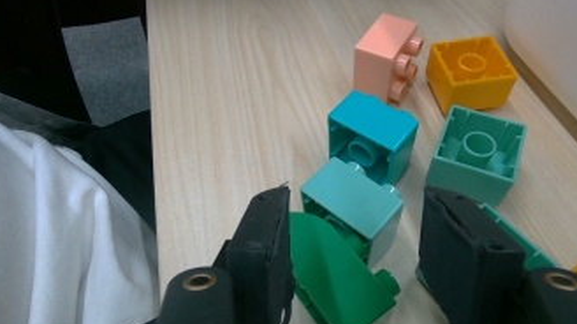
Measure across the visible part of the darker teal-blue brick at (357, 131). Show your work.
Actual span: about 3.7 cm
Edges: (328, 118), (410, 155)
Span in the image = sqrt((410 - 328)^2 + (155 - 118)^2) = 90 px
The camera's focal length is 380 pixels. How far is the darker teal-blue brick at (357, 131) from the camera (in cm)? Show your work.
Distance from the camera = focal length * actual span / span in the image = 380 * 3.7 / 90 = 15.6 cm
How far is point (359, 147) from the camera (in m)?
0.156
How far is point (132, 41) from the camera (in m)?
1.297
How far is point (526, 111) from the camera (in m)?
0.192
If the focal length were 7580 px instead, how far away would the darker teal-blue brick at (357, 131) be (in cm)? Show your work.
Distance from the camera = focal length * actual span / span in the image = 7580 * 3.7 / 90 = 311.6 cm
